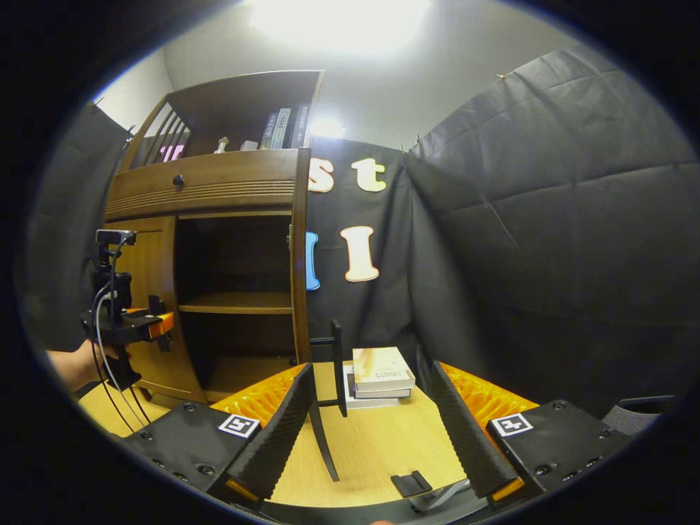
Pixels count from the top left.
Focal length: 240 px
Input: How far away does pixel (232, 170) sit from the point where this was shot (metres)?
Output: The depth is 0.428 metres.
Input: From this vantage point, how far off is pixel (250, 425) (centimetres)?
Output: I'd estimate 6.3 centimetres.
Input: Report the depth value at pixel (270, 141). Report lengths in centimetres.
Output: Maybe 58.0 centimetres.
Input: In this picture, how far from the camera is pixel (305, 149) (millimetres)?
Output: That's 188 millimetres.
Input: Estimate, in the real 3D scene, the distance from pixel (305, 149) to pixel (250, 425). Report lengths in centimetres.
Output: I get 22.4 centimetres.
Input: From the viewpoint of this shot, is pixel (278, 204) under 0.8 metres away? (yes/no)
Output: yes
